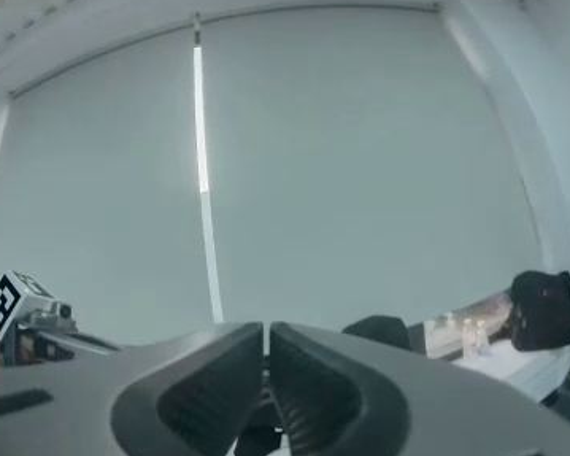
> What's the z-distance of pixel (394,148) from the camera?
1.142m.
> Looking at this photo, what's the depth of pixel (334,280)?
1.098m.
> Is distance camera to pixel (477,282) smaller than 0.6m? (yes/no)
No.
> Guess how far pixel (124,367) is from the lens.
0.061m.
